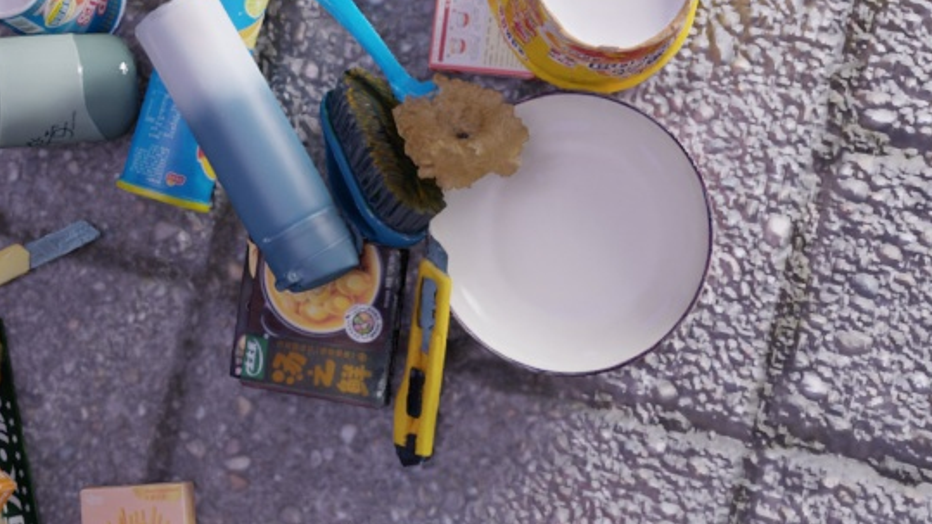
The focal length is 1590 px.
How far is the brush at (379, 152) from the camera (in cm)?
110.9
